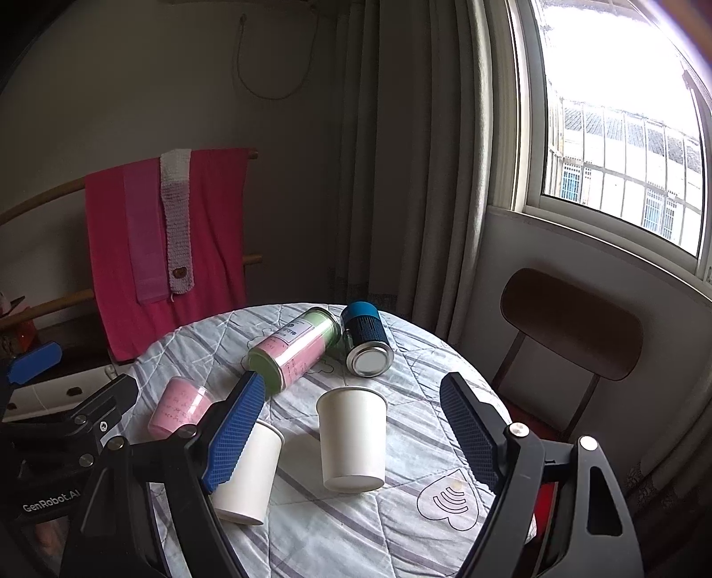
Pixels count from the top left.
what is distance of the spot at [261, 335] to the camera approximately 44.1 cm
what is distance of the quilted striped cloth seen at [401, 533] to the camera approximately 16.9 cm
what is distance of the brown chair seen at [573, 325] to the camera approximately 52.8 cm
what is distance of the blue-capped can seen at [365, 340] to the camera approximately 35.0 cm
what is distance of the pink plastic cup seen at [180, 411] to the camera approximately 22.1 cm
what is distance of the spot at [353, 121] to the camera approximately 101.8 cm
